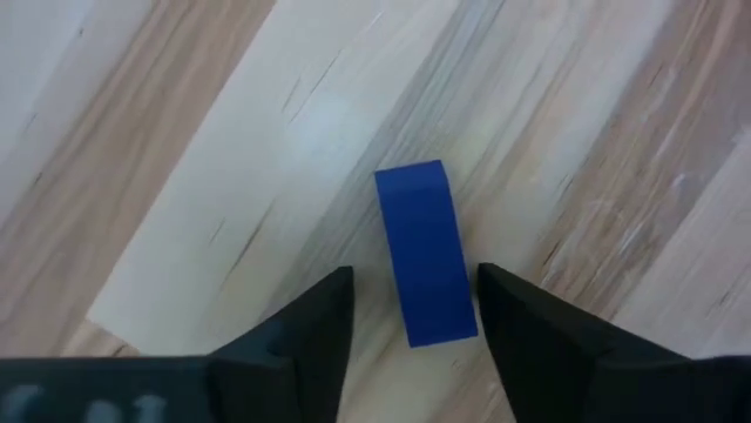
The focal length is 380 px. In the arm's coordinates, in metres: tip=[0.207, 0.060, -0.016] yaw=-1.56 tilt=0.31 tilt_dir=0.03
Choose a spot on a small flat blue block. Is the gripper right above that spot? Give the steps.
Small flat blue block: at (426, 253)
Going straight down, the gripper lands at: (414, 281)
Error right in the image ≈ 0.002 m
Error up in the image ≈ 0.010 m
Image right, in the arm's axes = (cos(yaw), sin(yaw)) = (cos(-1.56), sin(-1.56)) = (0.011, -1.000)
Image up, in the arm's axes = (-sin(yaw), cos(yaw)) = (1.000, 0.011)
Move = error right * image right + error up * image up = 0.002 * (0.011, -1.000) + 0.010 * (1.000, 0.011) = (0.010, -0.002) m
Goal = tip + move = (0.207, 0.060) + (0.010, -0.002) = (0.217, 0.058) m
Distance to move = sqrt(0.010^2 + (-0.002)^2) = 0.010 m
Lined up (within 0.02 m)? 0.010 < 0.02, so yes
